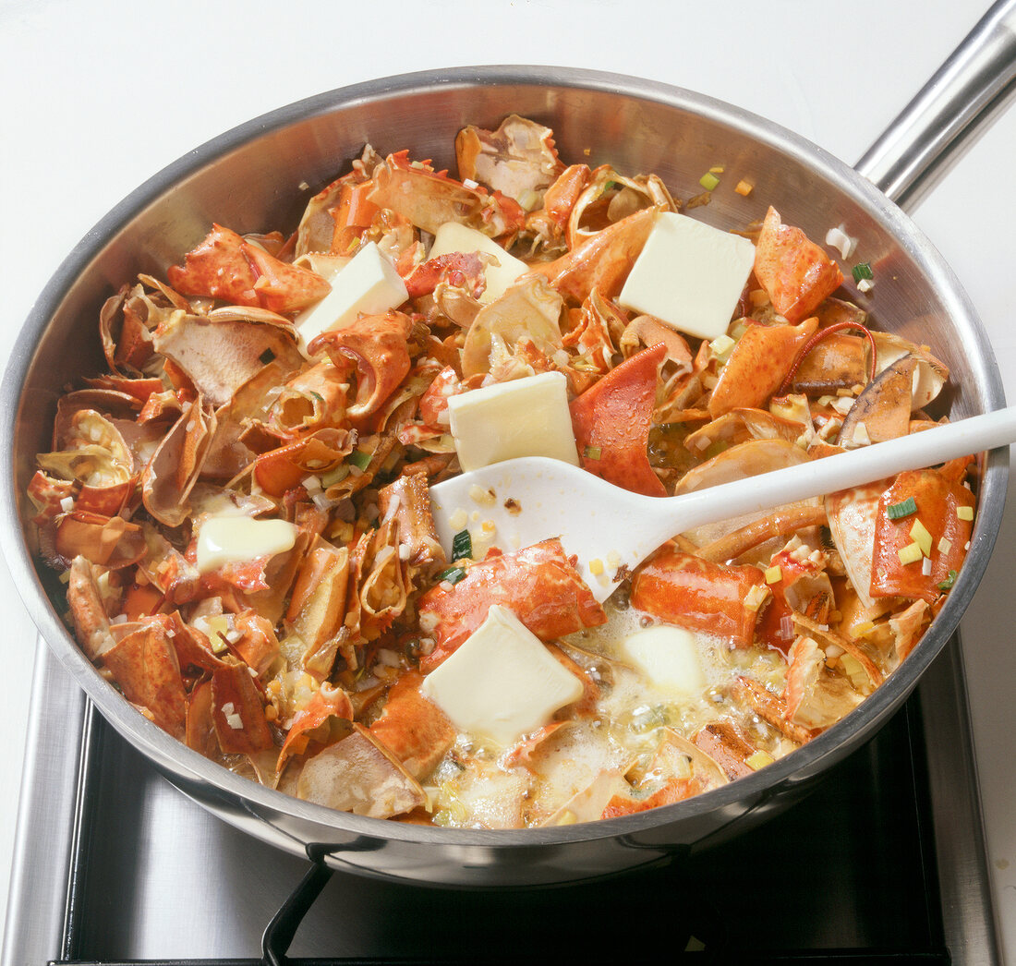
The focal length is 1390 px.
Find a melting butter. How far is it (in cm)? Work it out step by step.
Location: (241, 540)
Endpoints: (197, 547), (296, 531)
Apparent span = √((296 − 197)² + (547 − 531)²) = 100 px
Real span ≈ 2.9 cm
Distance = focal length × real span / apparent span = 1390 × 2.9 / 100 = 40.3 cm
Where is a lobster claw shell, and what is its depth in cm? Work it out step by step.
Location: (246, 275)
Endpoints: (171, 265), (327, 294)
Apparent span = √((327 − 171)² + (294 − 265)²) = 159 px
Real span ≈ 5.0 cm
Distance = focal length × real span / apparent span = 1390 × 5.0 / 159 = 43.7 cm
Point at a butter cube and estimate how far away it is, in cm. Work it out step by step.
Location: (501, 682)
Endpoints: (419, 690), (576, 678)
Apparent span = √((576 − 419)² + (690 − 678)²) = 157 px
Real span ≈ 4.4 cm
Distance = focal length × real span / apparent span = 1390 × 4.4 / 157 = 39.0 cm
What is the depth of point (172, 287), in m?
0.44
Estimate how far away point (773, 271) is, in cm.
44.1
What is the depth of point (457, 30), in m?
0.58
